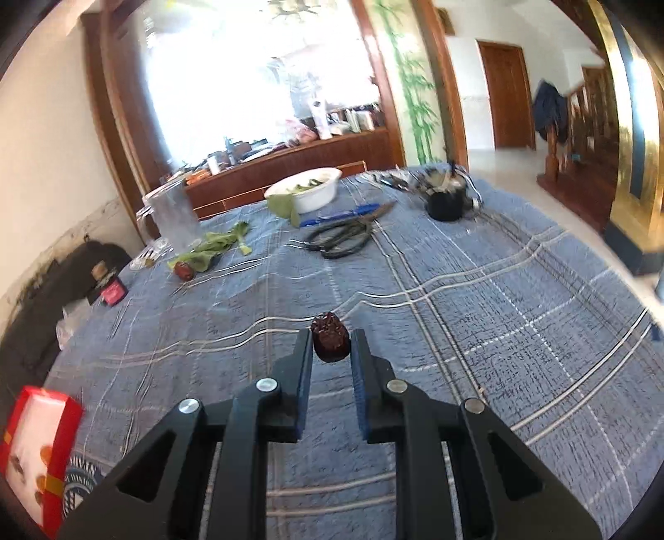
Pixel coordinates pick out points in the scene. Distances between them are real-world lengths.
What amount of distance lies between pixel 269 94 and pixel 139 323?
3.363ft

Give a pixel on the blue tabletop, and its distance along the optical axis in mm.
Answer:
(456,332), 180 mm

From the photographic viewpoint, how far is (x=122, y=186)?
42.24 inches

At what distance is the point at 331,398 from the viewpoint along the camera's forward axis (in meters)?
0.165

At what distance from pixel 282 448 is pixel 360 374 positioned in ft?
0.342

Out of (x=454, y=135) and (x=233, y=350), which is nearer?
(x=233, y=350)

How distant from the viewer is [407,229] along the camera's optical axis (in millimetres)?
325

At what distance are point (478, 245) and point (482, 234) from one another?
0.027 meters

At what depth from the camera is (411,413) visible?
2.47 inches

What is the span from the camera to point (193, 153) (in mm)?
1144

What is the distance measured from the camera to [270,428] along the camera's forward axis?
6.3 centimetres

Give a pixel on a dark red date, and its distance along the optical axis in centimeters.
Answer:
(329, 336), 11.7 centimeters

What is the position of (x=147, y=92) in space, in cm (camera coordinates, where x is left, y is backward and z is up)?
(106.2, -91.1, 106.6)

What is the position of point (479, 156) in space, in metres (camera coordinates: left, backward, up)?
(-2.311, -3.136, 1.806)

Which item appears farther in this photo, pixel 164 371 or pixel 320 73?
pixel 320 73

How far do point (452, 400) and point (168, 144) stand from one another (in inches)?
64.49

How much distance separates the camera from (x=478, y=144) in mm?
3279

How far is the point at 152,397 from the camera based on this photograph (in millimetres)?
190

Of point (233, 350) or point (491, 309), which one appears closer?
point (491, 309)
